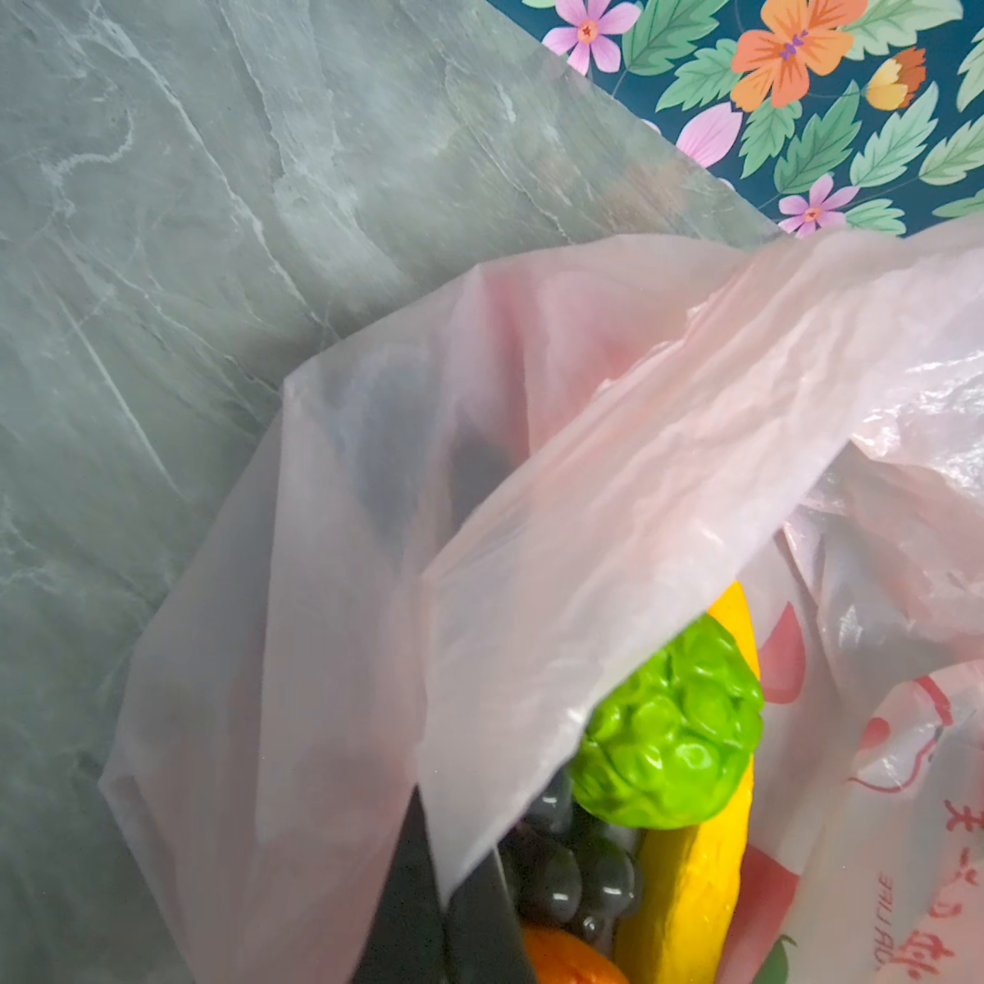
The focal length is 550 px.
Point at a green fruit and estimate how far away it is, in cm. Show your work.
Pixel: (673, 732)
Edge pixels: (593, 814), (754, 676)
Apparent span = sqrt((754 - 593)^2 + (814 - 676)^2) = 212 px
Actual span ≈ 6.0 cm
Depth = focal length * actual span / apparent span = 550 * 6.0 / 212 = 15.6 cm
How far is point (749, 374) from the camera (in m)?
0.106
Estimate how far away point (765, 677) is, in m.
0.256
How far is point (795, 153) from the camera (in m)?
0.429
